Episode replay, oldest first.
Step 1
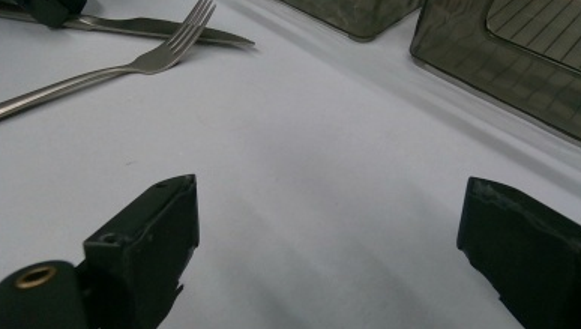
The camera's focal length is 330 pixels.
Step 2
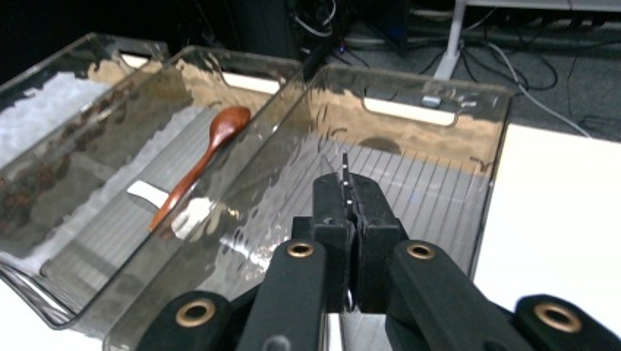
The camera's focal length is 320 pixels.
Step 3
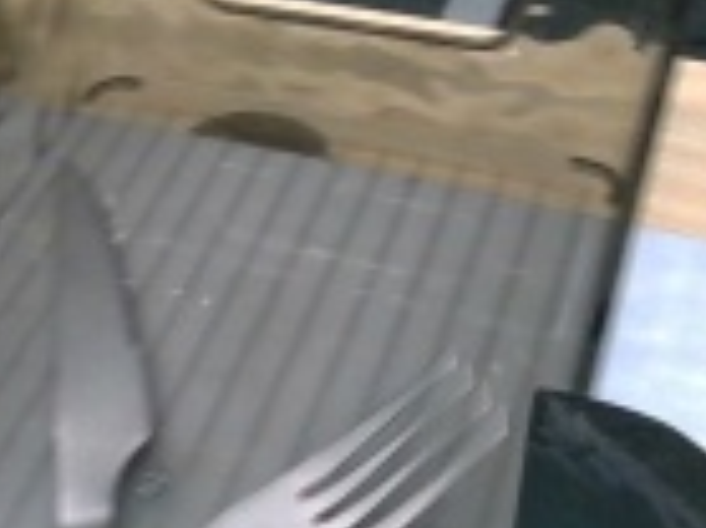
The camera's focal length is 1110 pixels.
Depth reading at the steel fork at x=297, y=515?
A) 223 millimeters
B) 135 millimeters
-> A
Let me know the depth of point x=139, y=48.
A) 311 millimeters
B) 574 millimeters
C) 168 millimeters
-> A
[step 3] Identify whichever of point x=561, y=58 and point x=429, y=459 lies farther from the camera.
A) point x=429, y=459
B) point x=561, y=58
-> B
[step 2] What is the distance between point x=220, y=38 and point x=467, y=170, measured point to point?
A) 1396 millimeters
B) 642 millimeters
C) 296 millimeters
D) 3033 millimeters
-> A
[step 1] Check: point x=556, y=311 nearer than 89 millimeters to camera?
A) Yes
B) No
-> A
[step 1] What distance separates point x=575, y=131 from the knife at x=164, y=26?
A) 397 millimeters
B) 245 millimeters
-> B
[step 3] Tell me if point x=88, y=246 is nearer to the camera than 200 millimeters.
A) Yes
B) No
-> B
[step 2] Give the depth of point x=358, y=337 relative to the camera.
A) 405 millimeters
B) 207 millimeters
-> B
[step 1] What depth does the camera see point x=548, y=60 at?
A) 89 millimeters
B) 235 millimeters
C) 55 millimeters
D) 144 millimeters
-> D
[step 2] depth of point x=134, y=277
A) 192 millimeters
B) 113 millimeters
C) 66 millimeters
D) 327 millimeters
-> A
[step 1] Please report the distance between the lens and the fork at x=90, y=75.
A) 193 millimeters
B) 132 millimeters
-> A
